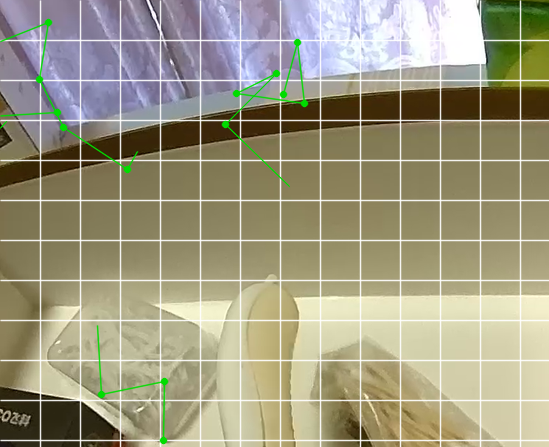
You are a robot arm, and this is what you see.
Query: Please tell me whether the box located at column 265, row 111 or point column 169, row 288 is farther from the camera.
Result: point column 169, row 288
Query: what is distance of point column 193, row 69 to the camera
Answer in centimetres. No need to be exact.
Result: 134
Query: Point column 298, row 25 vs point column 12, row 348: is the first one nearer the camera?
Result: Nope
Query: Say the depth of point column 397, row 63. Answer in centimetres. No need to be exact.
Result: 129
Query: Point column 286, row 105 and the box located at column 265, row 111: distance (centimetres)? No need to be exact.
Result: 1
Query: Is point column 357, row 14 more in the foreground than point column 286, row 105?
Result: Nope
